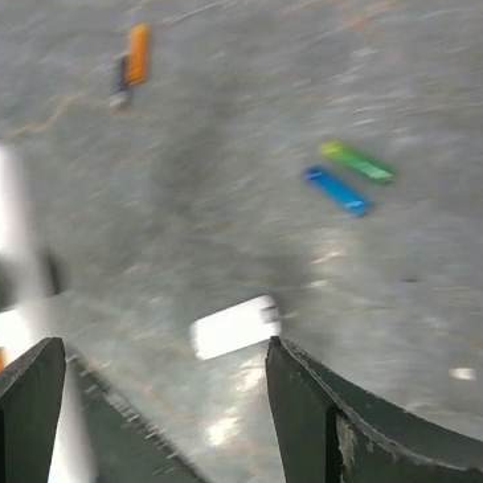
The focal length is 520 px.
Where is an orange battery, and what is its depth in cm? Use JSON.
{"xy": [139, 35], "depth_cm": 39.6}
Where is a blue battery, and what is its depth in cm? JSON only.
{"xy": [319, 176], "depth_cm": 31.2}
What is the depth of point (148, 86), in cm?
39.7
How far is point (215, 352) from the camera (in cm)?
34.7
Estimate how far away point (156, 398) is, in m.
0.372
